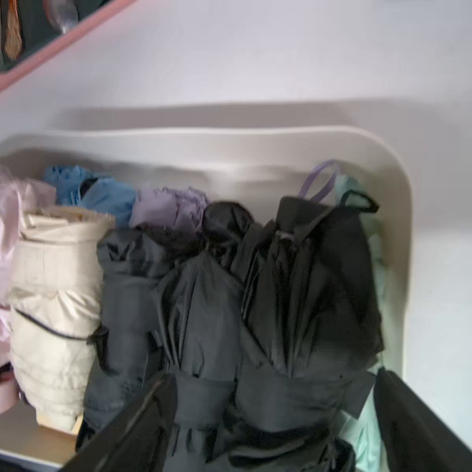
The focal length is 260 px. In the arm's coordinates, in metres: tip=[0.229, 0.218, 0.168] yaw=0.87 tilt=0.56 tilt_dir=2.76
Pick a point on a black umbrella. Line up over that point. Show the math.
Black umbrella: at (302, 286)
Spot straight below the gripper: (290, 343)
Error right in the picture ≈ 0.006 m
Error up in the picture ≈ 0.027 m
Picture right, in the arm's axes = (cos(yaw), sin(yaw)) = (cos(0.87), sin(0.87)) = (0.645, 0.764)
Picture up, in the arm's axes = (-sin(yaw), cos(yaw)) = (-0.764, 0.645)
Move = error right × picture right + error up × picture up = 0.006 × (0.645, 0.764) + 0.027 × (-0.764, 0.645) = (-0.017, 0.022) m
Target = tip + move = (0.229, 0.218) + (-0.017, 0.022) = (0.212, 0.240) m
Distance to move = √((-0.017)² + 0.022²) = 0.028 m
Lined up before moving (within 0.02 m)? 0.028 ≥ 0.02, so no
